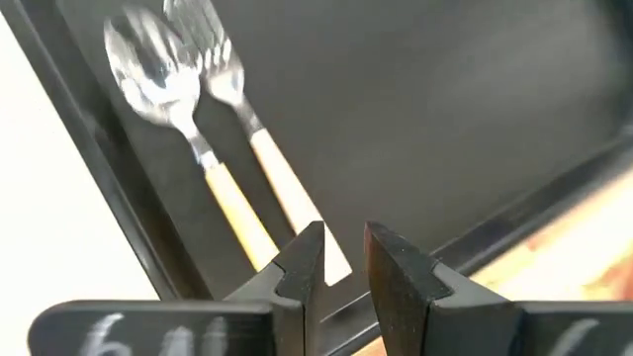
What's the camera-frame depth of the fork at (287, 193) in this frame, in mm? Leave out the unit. 209
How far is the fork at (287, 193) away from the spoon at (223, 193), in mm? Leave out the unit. 40
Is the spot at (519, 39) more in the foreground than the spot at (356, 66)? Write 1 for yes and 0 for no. 0
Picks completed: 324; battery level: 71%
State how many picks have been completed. 324 picks have been completed.
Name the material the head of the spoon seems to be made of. Shiny metal
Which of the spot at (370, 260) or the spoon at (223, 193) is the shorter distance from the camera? spot at (370, 260)
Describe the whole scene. A black tray with raised edges holds a spoon and a fork, both with pale handles. Two dark gripper fingers reach in from the bottom of the view. Outside the tray there is a bright white area on the left and a blurry orange and cream area at the lower right.
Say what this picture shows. A spoon and a fork with light-coloured handles lie side by side in a black tray, with dark gripper fingers in front of them.
